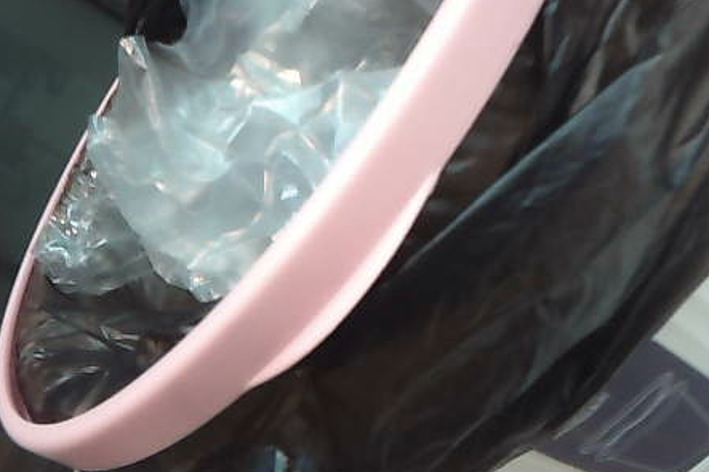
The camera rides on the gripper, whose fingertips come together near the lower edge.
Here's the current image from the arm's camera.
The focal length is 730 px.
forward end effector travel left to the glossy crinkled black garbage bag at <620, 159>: 0.047m.
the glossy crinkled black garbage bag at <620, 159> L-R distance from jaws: Right: 0.054m.
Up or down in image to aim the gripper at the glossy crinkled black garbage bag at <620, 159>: Up.
